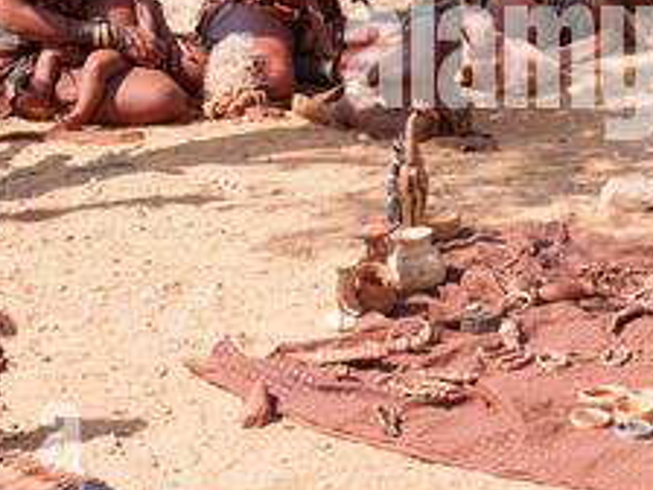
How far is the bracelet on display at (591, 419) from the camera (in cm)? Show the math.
Endpoints: (569, 418), (612, 418)
True span ≈ 12.0 cm
Apparent span = 612 − 569 = 43 px
Focal length ≈ 1840 px
Distance = focal length × true span / apparent span = 1840 × 12.0 / 43 = 513.5 cm
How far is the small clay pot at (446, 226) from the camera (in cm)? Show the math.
Endpoints: (424, 223), (462, 223)
True span ≈ 13.7 cm
Apparent span = 462 − 424 = 38 px
Distance = focal length × true span / apparent span = 1840 × 13.7 / 38 = 663.4 cm
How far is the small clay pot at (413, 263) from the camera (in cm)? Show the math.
Endpoints: (415, 226), (415, 292)
True span ≈ 21.8 cm
Apparent span = 292 − 226 = 66 px
Distance = focal length × true span / apparent span = 1840 × 21.8 / 66 = 607.8 cm
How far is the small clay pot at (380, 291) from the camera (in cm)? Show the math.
Endpoints: (377, 262), (377, 313)
True span ≈ 16.3 cm
Apparent span = 313 − 262 = 51 px
Distance = focal length × true span / apparent span = 1840 × 16.3 / 51 = 588.1 cm
